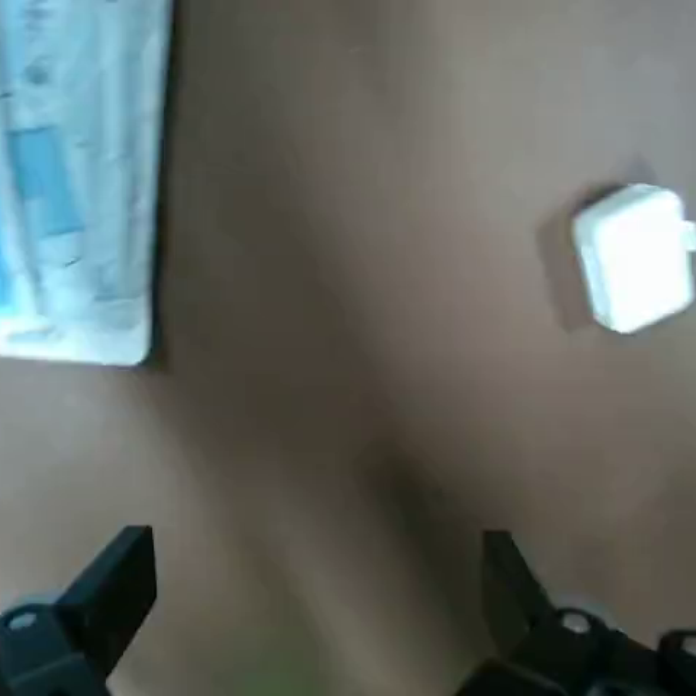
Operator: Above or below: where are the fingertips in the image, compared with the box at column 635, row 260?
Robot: below
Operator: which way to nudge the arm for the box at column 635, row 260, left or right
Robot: right
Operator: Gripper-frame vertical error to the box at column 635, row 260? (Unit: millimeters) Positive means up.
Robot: 89
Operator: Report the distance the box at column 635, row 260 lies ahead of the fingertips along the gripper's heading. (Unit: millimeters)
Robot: 301
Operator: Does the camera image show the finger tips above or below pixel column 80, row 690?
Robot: above
